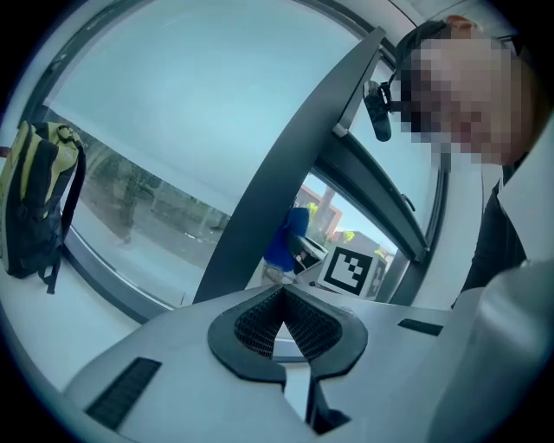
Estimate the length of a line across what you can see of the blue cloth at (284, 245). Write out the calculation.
Actual size ≈ 13.6 cm
Opposite edges: (277, 266), (298, 208)
Size in the image = √((298 − 277)² + (266 − 208)²) = 62 px
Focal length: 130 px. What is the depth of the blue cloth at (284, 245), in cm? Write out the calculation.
Distance from the camera = focal length × actual size / size in the image = 130 × 13.6 / 62 = 28.5 cm
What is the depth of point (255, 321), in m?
0.069
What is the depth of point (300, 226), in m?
0.270
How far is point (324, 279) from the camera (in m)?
0.166
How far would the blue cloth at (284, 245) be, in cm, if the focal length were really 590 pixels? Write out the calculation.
Distance from the camera = focal length × actual size / size in the image = 590 × 13.6 / 62 = 129.4 cm
